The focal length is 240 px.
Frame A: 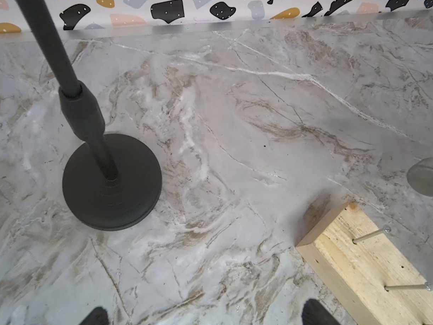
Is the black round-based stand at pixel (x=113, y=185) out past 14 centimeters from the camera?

Yes.

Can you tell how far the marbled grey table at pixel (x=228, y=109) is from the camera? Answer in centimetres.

36.1

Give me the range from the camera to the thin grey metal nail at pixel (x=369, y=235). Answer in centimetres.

27.4

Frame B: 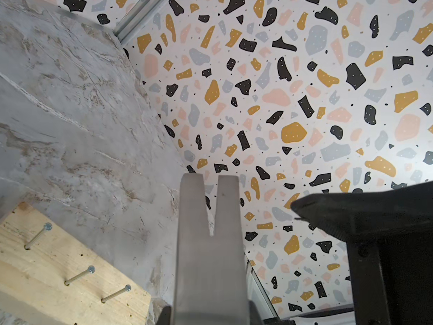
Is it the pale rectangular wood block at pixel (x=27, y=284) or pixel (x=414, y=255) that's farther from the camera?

pale rectangular wood block at pixel (x=27, y=284)

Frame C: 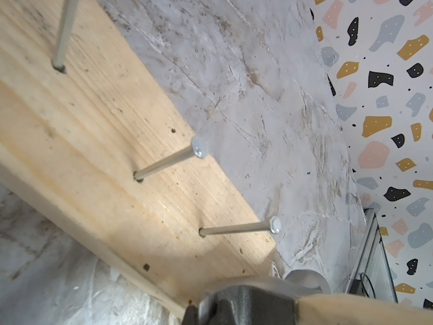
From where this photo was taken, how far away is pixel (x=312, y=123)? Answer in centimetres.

39.3

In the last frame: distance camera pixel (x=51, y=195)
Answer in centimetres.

8.2

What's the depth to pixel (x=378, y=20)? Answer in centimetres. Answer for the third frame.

48.4

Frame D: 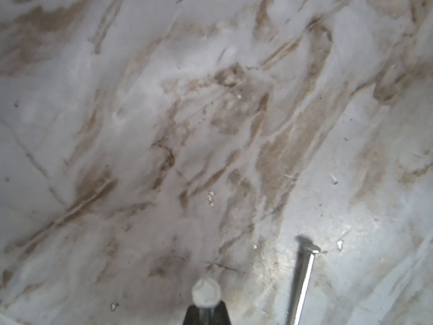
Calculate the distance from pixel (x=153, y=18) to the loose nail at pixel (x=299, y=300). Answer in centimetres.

12.3

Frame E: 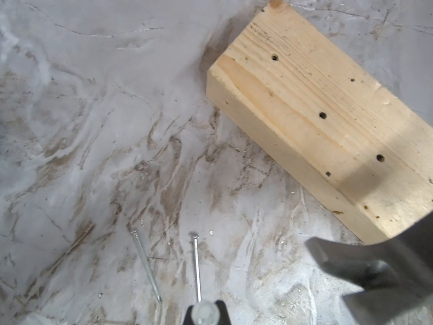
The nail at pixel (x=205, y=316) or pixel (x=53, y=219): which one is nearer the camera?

nail at pixel (x=205, y=316)

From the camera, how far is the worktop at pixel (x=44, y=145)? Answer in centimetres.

19.6

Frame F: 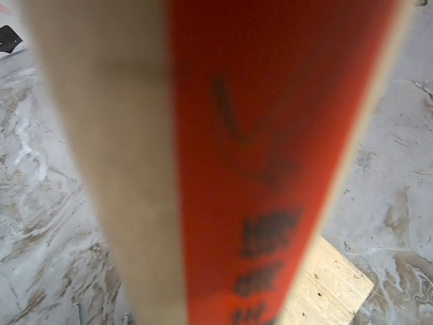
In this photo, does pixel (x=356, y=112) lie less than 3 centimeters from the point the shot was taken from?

No.

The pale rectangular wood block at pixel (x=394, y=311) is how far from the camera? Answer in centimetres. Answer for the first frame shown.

25.1

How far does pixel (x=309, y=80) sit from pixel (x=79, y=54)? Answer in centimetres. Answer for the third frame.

38.3

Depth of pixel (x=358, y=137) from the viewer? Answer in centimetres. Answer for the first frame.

39.0

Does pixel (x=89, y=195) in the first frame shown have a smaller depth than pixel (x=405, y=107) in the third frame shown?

Yes.

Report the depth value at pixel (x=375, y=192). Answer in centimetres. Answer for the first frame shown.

35.6

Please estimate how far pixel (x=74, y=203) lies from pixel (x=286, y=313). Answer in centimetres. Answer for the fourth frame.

10.3

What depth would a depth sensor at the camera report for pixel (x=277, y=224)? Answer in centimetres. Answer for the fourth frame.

10.2

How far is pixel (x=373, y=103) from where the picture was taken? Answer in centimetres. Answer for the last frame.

34.6

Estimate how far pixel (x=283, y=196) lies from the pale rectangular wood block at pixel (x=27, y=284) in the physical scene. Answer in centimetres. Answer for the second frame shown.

65.2

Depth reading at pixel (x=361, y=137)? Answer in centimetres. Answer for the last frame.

31.6

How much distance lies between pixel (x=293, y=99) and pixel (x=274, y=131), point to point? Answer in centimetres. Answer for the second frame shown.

9.1

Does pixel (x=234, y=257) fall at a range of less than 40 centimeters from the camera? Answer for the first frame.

Yes.

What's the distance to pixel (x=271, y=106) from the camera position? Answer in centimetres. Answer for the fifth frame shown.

17.6

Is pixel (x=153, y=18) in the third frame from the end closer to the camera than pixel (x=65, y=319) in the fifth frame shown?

Yes.

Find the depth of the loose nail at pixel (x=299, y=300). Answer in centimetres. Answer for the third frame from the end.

10.4

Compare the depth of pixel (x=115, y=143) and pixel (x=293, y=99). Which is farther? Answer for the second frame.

pixel (x=293, y=99)

